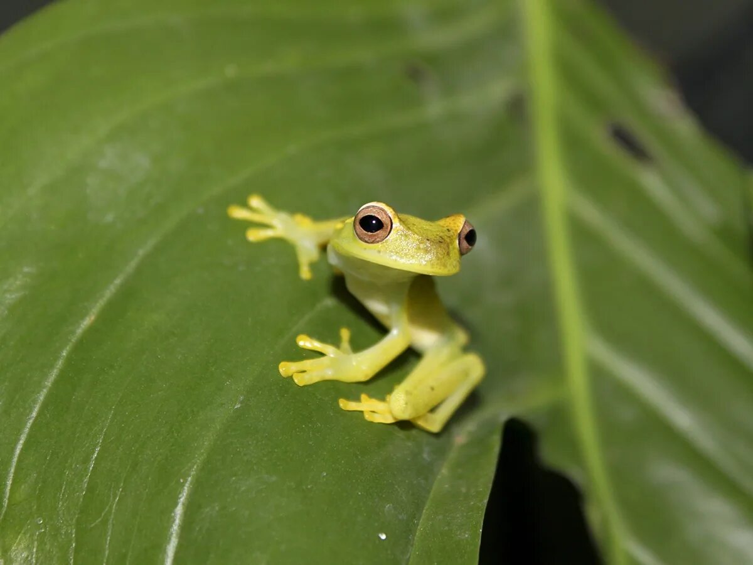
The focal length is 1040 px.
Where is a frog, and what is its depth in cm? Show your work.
Pixel: (392, 298)
Opposite edges: (256, 194), (453, 414)
Size in pixels = √((453 − 256)² + (414 − 194)²) = 295 px
True size ≈ 2.5 cm
Distance = focal length × true size / size in pixels = 1040 × 2.5 / 295 = 8.8 cm
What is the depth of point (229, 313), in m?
0.083
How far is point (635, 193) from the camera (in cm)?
11.5
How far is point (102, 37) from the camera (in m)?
0.092
